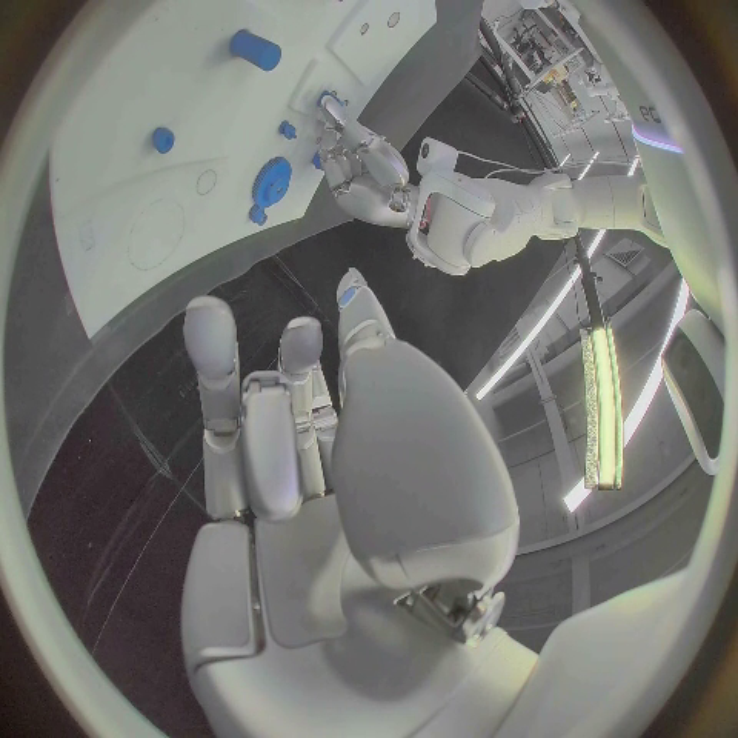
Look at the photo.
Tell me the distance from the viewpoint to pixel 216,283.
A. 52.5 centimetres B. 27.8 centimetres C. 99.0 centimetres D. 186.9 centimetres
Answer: B
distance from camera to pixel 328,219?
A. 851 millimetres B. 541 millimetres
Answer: B
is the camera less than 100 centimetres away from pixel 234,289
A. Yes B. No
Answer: A
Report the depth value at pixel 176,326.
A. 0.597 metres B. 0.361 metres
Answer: A
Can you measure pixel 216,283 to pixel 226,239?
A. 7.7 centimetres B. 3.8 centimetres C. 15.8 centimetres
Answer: A
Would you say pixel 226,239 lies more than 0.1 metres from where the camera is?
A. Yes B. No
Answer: A
